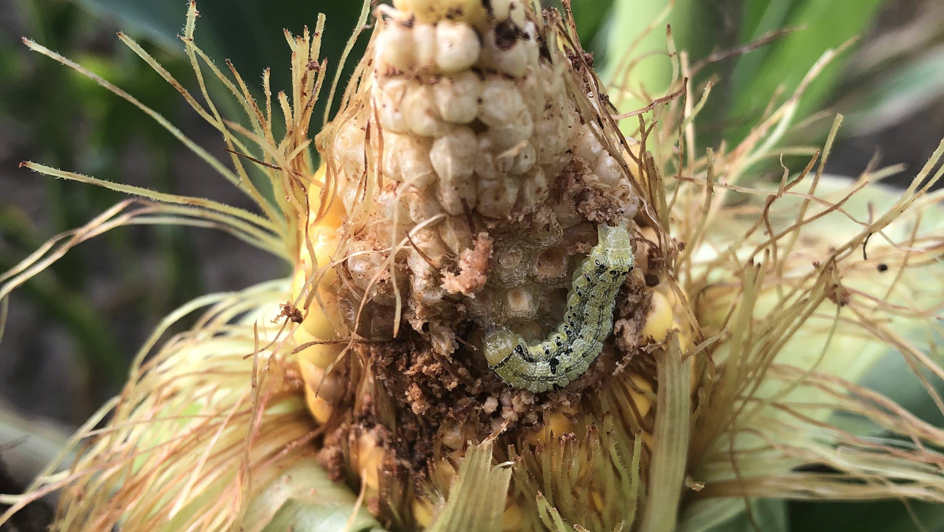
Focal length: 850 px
<question>Need depth of the green caterpillar at (573,327) from the camera. (Unit: inches)</question>
<answer>4.0 in.</answer>
<question>Distance, the yellow corn kernel at (319,390) to the green caterpillar at (573,327) (inches)?</question>
<answer>1.5 in.</answer>
<question>What's the camera depth reading for the yellow corn kernel at (319,390) (inches)?</question>
<answer>4.6 in.</answer>
<question>How far into the scene is the surface at (342,394), counting from the camera (inches)?</question>
<answer>4.7 in.</answer>
<question>How far back from the lens is the surface at (379,417) (inches)?</question>
<answer>4.6 in.</answer>
<question>For the log: distance between the surface at (379,417) and the surface at (438,318) (inches)?</question>
<answer>0.8 in.</answer>
<question>Guess how far the surface at (532,407) is from the lens. (Unit: inches)</question>
<answer>4.3 in.</answer>
<question>Depth of the surface at (438,318) from the viewer (inches)?</question>
<answer>4.1 in.</answer>
